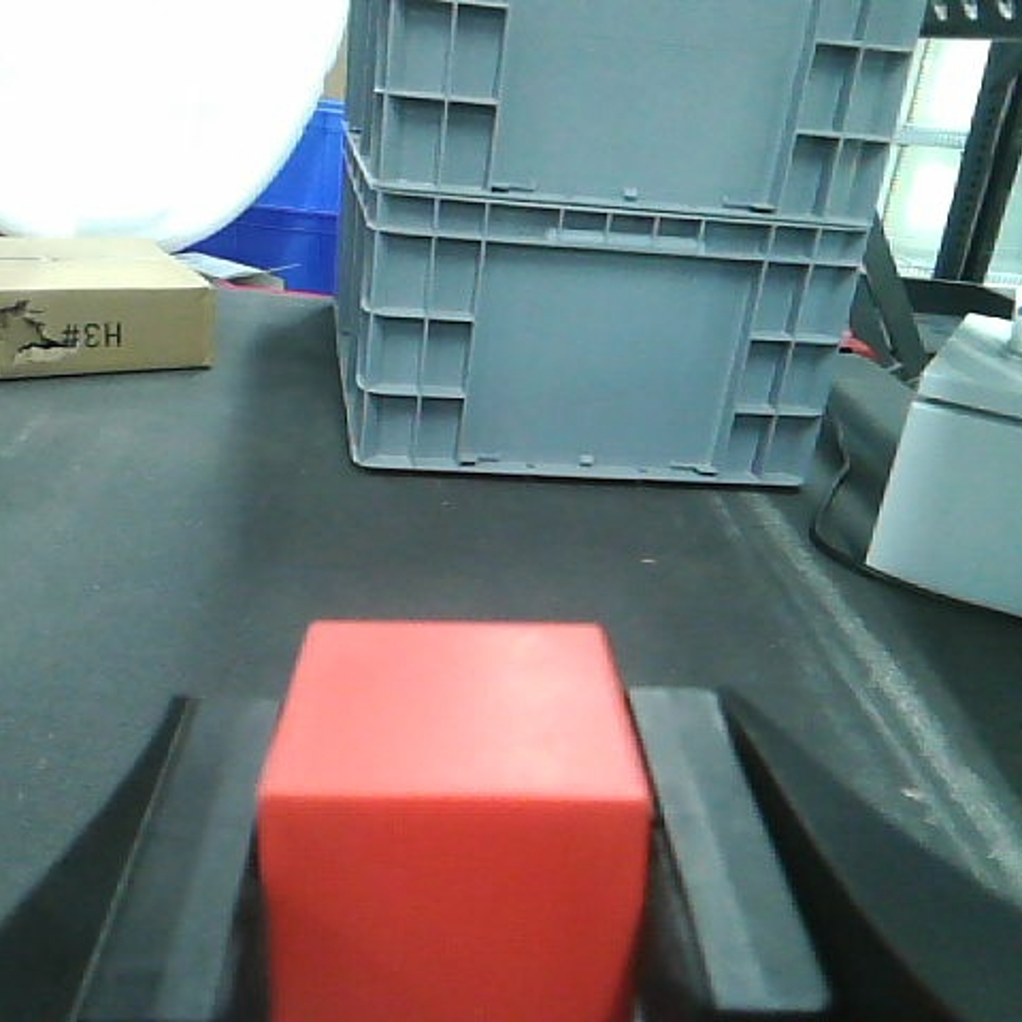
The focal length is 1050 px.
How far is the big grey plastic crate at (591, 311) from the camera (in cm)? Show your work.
True span ~ 21.5 cm
Opposite edges: (569, 475), (606, 209)
Span in the image = sqrt((606 - 569)**2 + (475 - 209)**2) = 269 px
Distance = focal length * true span / span in the image = 1050 * 21.5 / 269 = 83.9 cm
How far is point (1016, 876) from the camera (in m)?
0.486
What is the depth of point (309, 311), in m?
1.300
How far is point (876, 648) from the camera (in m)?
0.662
